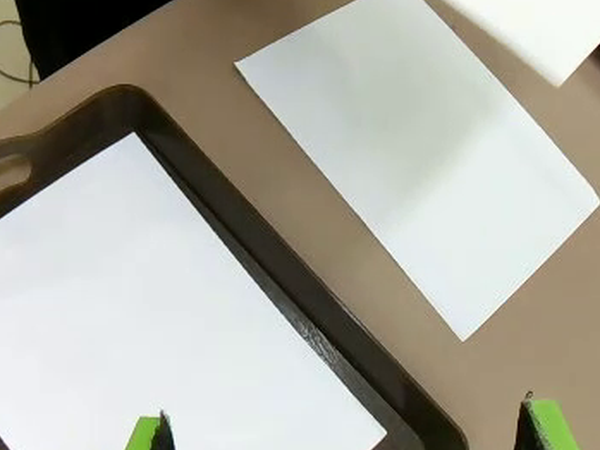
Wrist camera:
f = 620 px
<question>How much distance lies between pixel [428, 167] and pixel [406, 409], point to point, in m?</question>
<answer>0.205 m</answer>
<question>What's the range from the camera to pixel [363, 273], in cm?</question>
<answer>47.3 cm</answer>
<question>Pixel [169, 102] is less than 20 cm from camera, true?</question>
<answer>No</answer>
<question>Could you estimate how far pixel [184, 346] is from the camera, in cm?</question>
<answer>42.3 cm</answer>
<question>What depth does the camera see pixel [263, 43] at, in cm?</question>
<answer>52.9 cm</answer>
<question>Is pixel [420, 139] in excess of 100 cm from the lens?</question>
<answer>No</answer>
